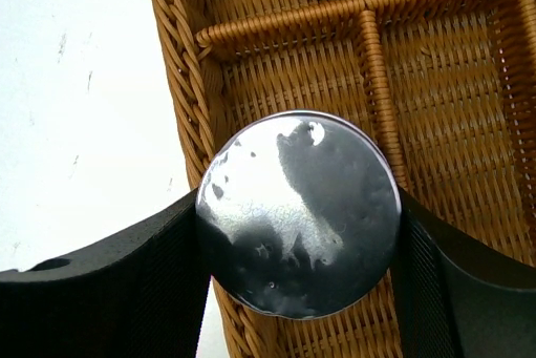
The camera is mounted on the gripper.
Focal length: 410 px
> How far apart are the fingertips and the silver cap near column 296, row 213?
40 mm
